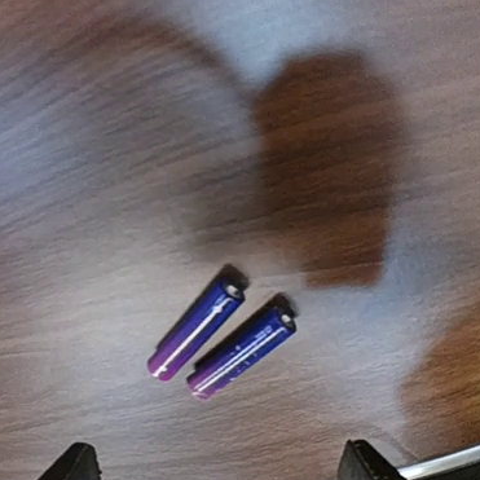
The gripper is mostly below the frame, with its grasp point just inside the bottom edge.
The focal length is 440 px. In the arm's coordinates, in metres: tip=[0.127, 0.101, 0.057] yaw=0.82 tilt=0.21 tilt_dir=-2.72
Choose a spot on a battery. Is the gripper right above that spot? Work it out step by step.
Battery: at (221, 296)
Where the gripper would land: (246, 359)
Error right in the picture ≈ -0.008 m
Error up in the picture ≈ 0.021 m
Picture right, in the arm's axes = (cos(yaw), sin(yaw)) = (cos(0.82), sin(0.82)) = (0.682, 0.731)
Picture up, in the arm's axes = (-sin(yaw), cos(yaw)) = (-0.731, 0.682)
Move = error right × picture right + error up × picture up = -0.008 × (0.682, 0.731) + 0.021 × (-0.731, 0.682) = (-0.021, 0.008) m
New position = tip + move = (0.127, 0.101) + (-0.021, 0.008) = (0.106, 0.109) m
Distance to move = √((-0.021)² + 0.008²) = 0.022 m
Lined up (within 0.02 m)? 0.022 ≥ 0.02, so no
